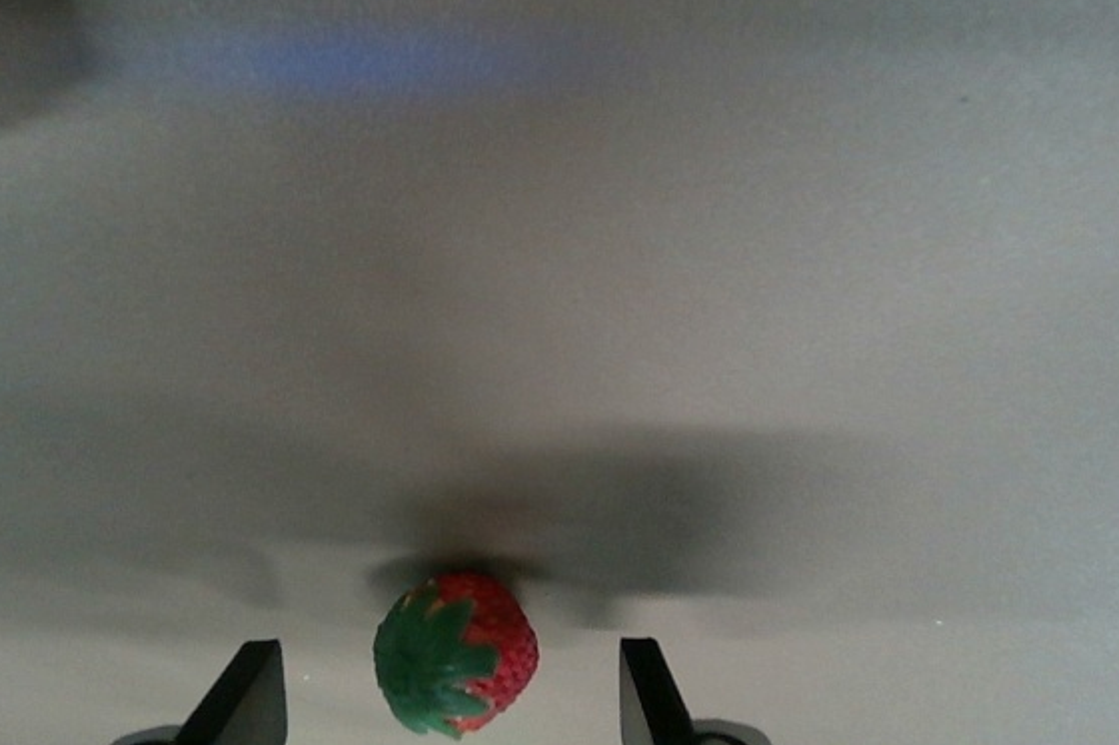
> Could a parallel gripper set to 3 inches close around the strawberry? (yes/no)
Yes.
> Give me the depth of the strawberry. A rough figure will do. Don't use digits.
Six inches.
